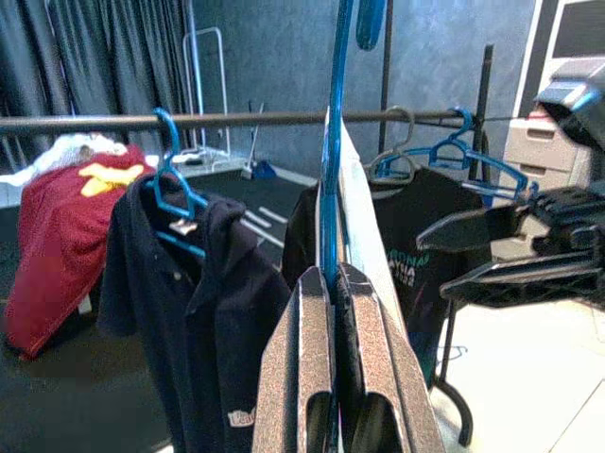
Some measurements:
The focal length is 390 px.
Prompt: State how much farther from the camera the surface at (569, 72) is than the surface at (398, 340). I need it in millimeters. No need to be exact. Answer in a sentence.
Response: The depth of the surface at (569, 72) minus the depth of the surface at (398, 340) comes out to 129 millimeters.

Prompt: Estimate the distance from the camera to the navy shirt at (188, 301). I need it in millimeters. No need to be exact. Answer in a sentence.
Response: In this image, the depth of the navy shirt at (188, 301) is roughly 495 millimeters.

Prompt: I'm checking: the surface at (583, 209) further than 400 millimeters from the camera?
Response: Nope

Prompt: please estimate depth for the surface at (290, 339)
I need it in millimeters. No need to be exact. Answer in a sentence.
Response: From the lens, the surface at (290, 339) is about 76 millimeters away.

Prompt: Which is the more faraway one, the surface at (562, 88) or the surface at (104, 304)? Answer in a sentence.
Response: Between the surface at (562, 88) and the surface at (104, 304), the greater distance from the camera belongs to the surface at (104, 304).

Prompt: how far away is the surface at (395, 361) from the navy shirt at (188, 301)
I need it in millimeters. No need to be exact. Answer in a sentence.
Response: The 3D distance between the navy shirt at (188, 301) and the surface at (395, 361) comes to 461 millimeters.

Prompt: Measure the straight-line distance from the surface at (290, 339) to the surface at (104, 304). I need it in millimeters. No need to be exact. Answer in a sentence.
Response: The distance from the surface at (290, 339) to the surface at (104, 304) is 582 millimeters.

